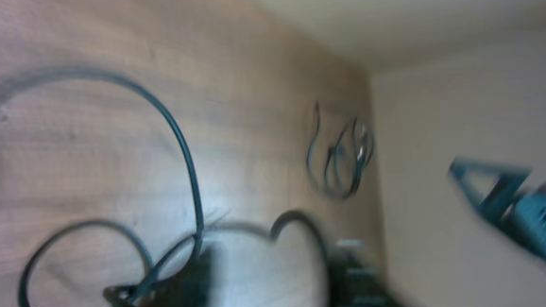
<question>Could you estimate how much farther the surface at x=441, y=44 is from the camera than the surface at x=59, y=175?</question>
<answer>47.4 centimeters</answer>
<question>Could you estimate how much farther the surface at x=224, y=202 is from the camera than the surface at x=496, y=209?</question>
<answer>15.5 centimeters</answer>
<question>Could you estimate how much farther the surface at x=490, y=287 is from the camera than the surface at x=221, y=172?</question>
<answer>30.0 centimeters</answer>
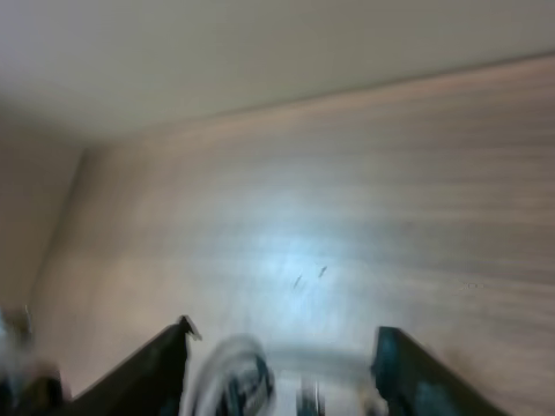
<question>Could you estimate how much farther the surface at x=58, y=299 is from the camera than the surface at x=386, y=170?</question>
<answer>36.0 centimeters</answer>
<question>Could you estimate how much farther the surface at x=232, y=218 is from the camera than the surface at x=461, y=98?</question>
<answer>15.3 centimeters</answer>
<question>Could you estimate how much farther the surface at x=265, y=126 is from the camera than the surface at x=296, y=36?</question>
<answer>15.3 centimeters</answer>
